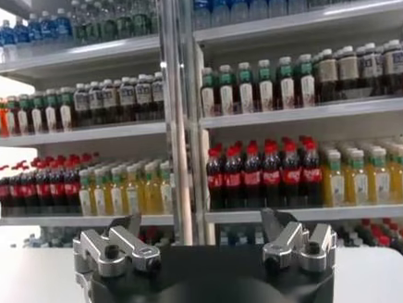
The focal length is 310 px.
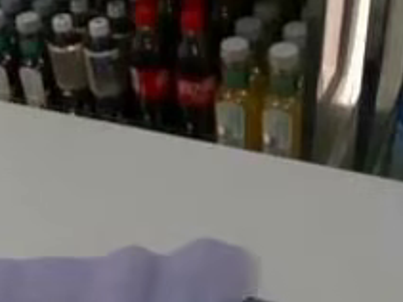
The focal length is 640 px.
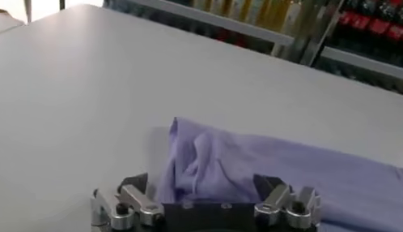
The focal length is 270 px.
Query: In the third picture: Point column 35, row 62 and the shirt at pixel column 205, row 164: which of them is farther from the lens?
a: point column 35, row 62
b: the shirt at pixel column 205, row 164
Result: a
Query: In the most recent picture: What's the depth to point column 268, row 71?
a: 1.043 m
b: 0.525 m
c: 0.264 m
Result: b
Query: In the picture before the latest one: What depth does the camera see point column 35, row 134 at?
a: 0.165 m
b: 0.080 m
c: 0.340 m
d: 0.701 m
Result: c
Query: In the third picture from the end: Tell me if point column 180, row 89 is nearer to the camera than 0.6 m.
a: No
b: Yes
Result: a
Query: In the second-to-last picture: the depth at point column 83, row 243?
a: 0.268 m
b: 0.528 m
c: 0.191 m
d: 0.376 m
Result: a
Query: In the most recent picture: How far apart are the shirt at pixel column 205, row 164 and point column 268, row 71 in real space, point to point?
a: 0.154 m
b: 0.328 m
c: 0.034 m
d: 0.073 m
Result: b
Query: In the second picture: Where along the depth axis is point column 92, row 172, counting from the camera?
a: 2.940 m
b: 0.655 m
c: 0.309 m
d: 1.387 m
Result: c
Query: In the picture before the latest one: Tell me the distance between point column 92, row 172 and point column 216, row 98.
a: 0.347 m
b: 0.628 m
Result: b
